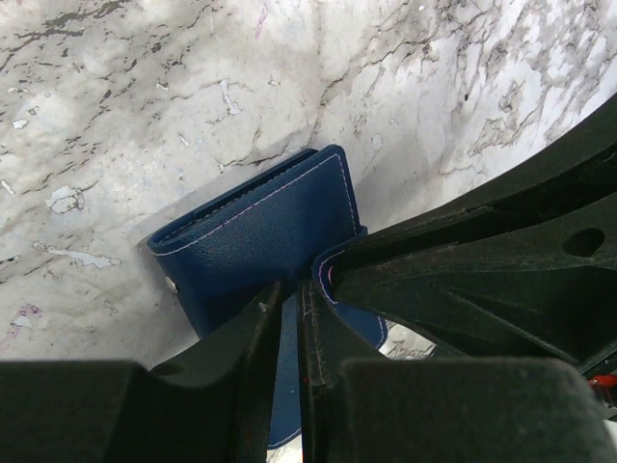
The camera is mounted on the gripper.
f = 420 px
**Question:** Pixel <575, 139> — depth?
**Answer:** 5.0 inches.

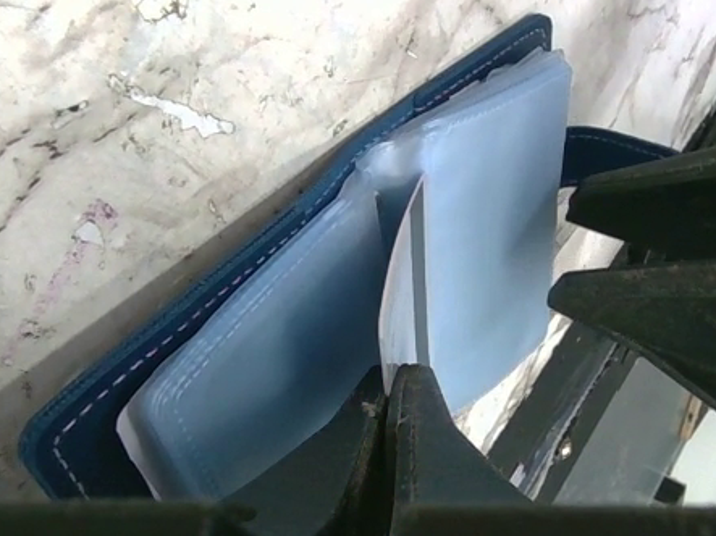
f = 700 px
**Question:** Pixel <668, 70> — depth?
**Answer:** 11.4 inches.

